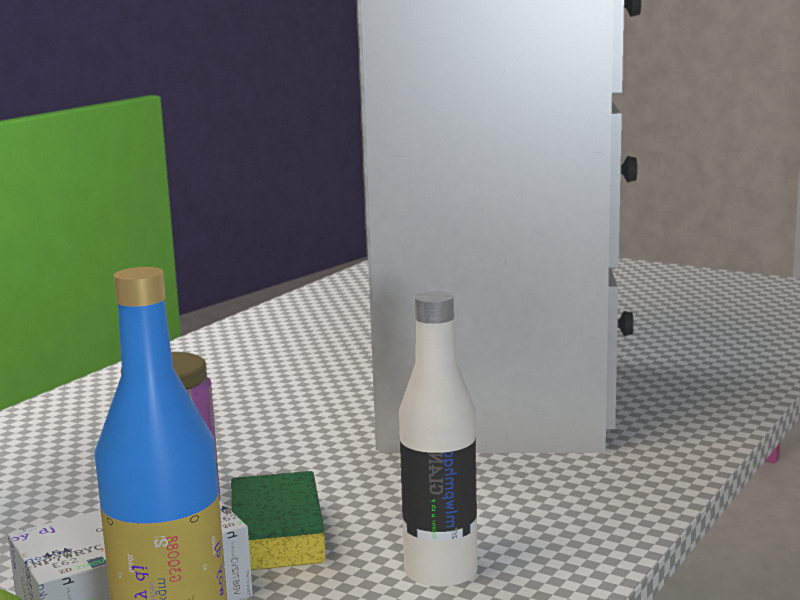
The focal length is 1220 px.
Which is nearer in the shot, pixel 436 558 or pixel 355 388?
pixel 436 558

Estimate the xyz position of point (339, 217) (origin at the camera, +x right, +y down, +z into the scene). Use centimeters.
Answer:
(-26.7, -36.4, 538.9)

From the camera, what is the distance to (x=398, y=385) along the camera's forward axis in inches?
47.44

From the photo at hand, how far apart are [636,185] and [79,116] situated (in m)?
2.395

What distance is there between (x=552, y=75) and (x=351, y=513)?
17.15 inches

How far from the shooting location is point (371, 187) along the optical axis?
45.29 inches

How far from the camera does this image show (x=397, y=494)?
113.4 cm

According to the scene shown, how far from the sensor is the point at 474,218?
3.779ft

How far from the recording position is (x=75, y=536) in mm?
938

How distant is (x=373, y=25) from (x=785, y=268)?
3.451 m

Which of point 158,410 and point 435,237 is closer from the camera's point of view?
point 158,410

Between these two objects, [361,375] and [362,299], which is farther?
[362,299]

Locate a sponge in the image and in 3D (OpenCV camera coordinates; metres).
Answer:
(280, 518), at (-0.100, 0.182, 1.019)

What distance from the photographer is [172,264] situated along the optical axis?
10.323 ft

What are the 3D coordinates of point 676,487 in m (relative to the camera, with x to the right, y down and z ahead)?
(0.256, 0.173, 1.130)

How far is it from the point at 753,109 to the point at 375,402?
332.6cm

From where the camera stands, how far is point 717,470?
1163 mm

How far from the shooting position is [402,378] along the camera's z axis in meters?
1.202
